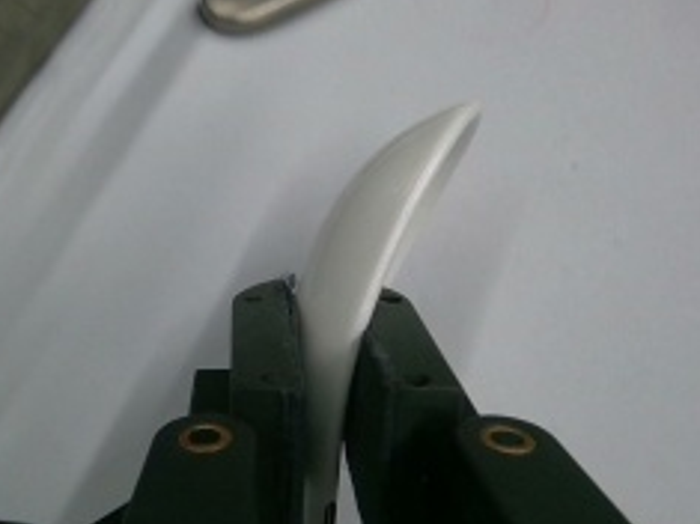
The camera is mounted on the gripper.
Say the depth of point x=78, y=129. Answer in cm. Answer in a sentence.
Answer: The distance between the lens and point x=78, y=129 is 15.1 cm.
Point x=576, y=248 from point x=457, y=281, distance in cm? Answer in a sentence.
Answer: A straight line from point x=576, y=248 to point x=457, y=281 would be 3.0 cm long.
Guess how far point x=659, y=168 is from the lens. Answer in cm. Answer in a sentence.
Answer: The distance between the lens and point x=659, y=168 is 17.3 cm.
